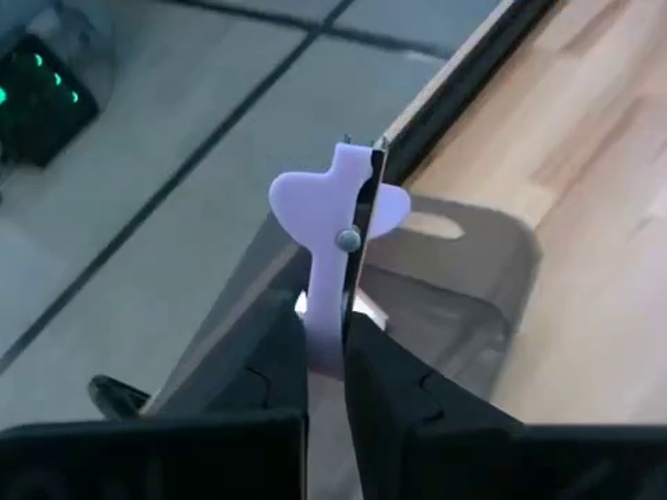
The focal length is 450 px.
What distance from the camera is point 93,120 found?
2353 millimetres

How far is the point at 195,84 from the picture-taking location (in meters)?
2.19

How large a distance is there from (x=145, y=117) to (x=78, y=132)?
0.45m

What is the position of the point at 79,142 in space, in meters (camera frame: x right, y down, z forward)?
(-1.352, -0.575, 2.281)

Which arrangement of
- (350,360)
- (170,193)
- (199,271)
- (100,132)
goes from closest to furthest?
(350,360) < (199,271) < (170,193) < (100,132)

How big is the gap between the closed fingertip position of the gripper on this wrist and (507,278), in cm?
14.6

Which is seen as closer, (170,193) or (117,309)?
(117,309)

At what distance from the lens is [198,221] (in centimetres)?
168.9

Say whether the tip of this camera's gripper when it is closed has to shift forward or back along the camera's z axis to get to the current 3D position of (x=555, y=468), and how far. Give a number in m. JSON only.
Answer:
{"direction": "back", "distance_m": 0.072}

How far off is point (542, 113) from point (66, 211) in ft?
7.18

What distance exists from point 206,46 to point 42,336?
1.65 meters

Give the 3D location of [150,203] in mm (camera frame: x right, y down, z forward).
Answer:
(-772, -196, 1838)

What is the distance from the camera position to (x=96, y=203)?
196.1 centimetres

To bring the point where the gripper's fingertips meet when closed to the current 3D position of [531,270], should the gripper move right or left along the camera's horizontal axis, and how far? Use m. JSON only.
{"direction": "right", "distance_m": 0.087}

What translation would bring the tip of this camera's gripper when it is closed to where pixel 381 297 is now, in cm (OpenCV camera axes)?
(3.0, 1.1, 18.6)

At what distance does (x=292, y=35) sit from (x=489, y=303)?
213.5 centimetres

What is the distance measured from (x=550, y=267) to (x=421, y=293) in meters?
0.07

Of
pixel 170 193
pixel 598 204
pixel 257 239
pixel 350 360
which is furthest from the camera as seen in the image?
pixel 170 193

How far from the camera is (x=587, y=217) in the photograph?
0.928ft

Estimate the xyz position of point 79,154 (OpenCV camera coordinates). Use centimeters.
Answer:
(-131.4, -49.4, 221.6)

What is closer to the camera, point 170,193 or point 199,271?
point 199,271

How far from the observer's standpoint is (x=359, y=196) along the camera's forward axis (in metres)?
0.10

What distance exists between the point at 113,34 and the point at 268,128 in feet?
5.94

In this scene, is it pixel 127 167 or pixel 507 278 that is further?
pixel 127 167

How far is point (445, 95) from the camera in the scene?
0.35 meters

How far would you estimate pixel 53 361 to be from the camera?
1.55 metres

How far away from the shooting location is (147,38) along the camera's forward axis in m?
2.64
